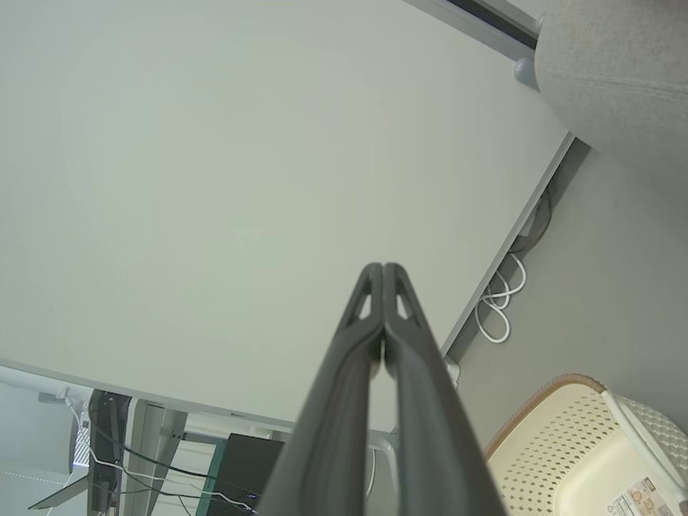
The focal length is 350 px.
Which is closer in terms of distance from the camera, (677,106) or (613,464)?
(677,106)

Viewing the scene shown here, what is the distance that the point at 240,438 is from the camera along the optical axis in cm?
204.7

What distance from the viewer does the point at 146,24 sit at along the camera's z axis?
554 mm

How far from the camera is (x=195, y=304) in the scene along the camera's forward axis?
775mm

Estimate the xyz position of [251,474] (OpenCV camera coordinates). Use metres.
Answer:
(-0.468, 1.108, 1.834)

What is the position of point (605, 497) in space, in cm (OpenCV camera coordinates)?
(35.8, 33.3, 43.0)

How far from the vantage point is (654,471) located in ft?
0.86

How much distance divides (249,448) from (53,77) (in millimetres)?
1957

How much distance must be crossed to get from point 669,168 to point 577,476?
47.5 centimetres

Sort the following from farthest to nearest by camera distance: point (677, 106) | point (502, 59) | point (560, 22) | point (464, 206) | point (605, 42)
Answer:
point (464, 206), point (502, 59), point (560, 22), point (605, 42), point (677, 106)

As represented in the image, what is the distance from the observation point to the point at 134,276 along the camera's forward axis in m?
0.74

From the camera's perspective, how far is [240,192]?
0.67 meters

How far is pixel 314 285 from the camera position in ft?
2.50

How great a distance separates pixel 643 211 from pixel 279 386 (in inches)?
33.35

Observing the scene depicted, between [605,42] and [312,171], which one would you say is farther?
[312,171]

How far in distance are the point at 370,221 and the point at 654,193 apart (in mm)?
491

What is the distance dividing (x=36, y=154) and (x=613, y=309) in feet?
3.29

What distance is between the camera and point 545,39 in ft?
1.08

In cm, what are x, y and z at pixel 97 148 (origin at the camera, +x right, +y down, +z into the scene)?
(-41.8, -18.7, 63.4)

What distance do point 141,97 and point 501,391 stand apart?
0.87 metres

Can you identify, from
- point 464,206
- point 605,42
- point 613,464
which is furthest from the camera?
point 464,206

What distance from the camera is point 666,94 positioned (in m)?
0.19

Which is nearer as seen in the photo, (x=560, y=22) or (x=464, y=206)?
(x=560, y=22)
